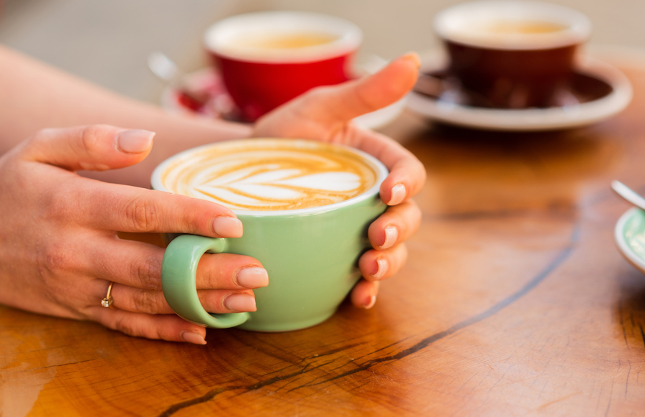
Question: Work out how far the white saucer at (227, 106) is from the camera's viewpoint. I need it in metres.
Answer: Approximately 0.612 metres.

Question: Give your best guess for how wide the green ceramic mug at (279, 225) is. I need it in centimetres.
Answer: roughly 9.5 centimetres

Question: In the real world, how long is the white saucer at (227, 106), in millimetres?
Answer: About 166 millimetres.

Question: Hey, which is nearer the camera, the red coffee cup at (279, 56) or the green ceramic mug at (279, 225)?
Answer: the green ceramic mug

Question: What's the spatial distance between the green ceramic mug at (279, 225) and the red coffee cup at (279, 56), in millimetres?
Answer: roughly 248 millimetres

